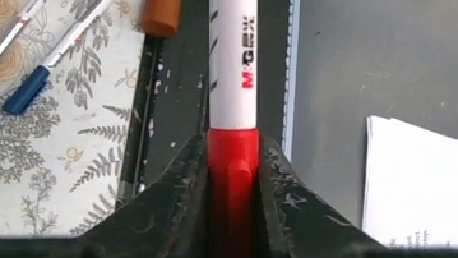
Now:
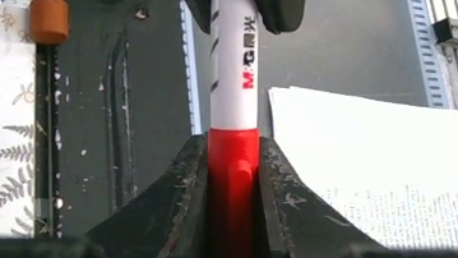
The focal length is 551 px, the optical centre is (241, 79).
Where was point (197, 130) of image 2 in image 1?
[286, 143]
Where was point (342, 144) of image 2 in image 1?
[439, 188]
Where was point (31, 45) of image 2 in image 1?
[141, 34]
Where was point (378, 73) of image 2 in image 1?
out of view
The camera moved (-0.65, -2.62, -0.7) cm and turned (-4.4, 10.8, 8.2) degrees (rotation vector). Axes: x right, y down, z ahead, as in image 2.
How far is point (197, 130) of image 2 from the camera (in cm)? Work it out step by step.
In image 1: (286, 143)
Lens distortion: small
Without the rotation = (286, 143) rotated by (4.4, -10.8, -8.2) degrees = (188, 101)
Disparity in y = 101 - 130 = -29 px
Pixels from centre = 101 - 79 = 22 px
Depth = (focal length * move down - pixels from centre * move ahead) / disparity = (551 * (-2.62) - 22 * (-0.7)) / (-29) = (-1443.62 - (-15.4)) / (-29) = -1428.22 / (-29) = 49.2 cm
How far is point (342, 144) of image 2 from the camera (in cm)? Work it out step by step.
In image 1: (439, 188)
Lens distortion: small
Without the rotation = (439, 188) rotated by (4.4, -10.8, -8.2) degrees = (336, 120)
Disparity in y = 120 - 144 = -24 px
Pixels from centre = 120 - 79 = 41 px
Depth = (focal length * move down - pixels from centre * move ahead) / disparity = (551 * (-2.62) - 41 * (-0.7)) / (-24) = (-1443.62 - (-28.7)) / (-24) = -1414.92 / (-24) = 59.0 cm
